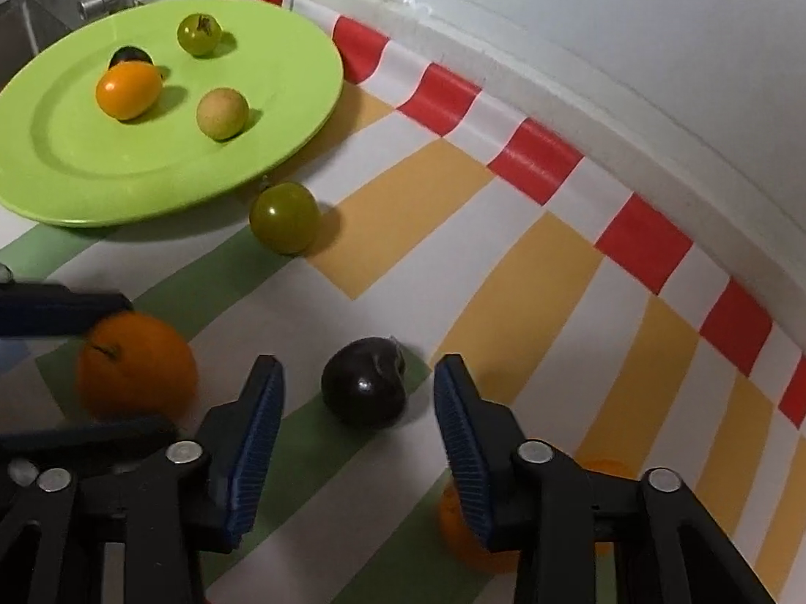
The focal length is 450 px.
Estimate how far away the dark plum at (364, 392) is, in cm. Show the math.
Actual size ≈ 3.0 cm
Edge pixels: (362, 338), (366, 431)
Size in the image = √((366 − 362)² + (431 − 338)²) = 93 px
Depth = focal length × actual size ÷ size in the image = 450 × 3.0 ÷ 93 = 14.5 cm
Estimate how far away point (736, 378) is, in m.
0.17
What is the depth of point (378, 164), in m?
0.23
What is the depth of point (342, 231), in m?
0.20
